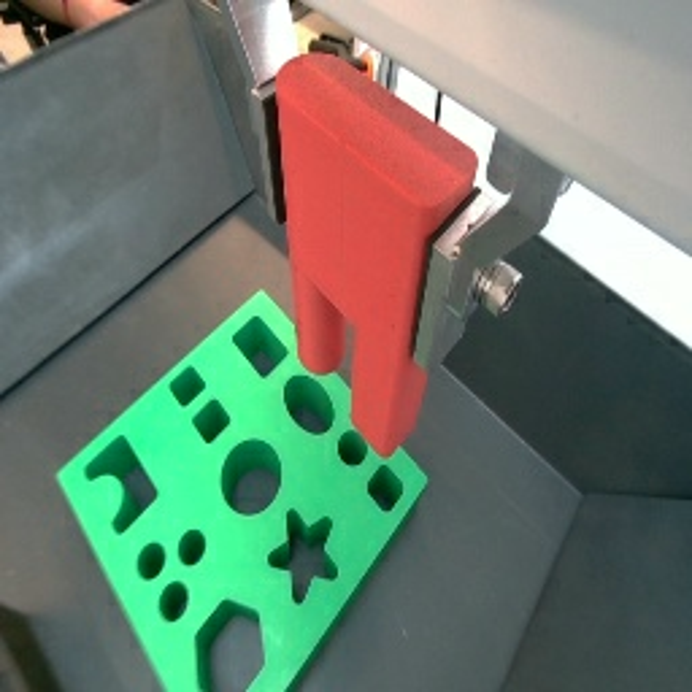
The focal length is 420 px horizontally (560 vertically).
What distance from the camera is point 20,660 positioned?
1.001ft

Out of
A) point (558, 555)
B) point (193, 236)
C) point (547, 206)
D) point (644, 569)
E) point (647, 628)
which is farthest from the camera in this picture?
point (193, 236)

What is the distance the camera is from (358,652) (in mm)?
356

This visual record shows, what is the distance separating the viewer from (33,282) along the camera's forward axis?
45.3 cm

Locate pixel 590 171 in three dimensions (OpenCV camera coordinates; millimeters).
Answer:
(39, -20, 65)

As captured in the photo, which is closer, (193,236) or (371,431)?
(371,431)

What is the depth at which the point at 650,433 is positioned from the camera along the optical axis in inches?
14.17

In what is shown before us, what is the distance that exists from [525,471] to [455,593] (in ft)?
0.410

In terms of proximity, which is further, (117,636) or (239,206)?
(239,206)

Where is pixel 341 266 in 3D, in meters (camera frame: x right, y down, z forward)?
(0.001, -0.019, 0.134)

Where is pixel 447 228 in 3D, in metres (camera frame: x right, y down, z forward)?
(0.027, -0.022, 0.104)

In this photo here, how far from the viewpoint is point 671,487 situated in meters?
0.364

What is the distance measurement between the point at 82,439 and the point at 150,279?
0.544 ft

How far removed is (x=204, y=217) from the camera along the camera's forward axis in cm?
55.5

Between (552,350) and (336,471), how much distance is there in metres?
0.218

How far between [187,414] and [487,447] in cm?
30.3

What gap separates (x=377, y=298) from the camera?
0.421 feet

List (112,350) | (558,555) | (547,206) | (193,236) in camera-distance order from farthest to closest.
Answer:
(193,236), (112,350), (558,555), (547,206)

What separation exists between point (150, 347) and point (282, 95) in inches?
16.20

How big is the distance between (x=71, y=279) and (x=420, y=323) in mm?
479

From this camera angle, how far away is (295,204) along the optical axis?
0.139 meters

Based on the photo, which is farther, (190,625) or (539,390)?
(539,390)

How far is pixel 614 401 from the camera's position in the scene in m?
0.370
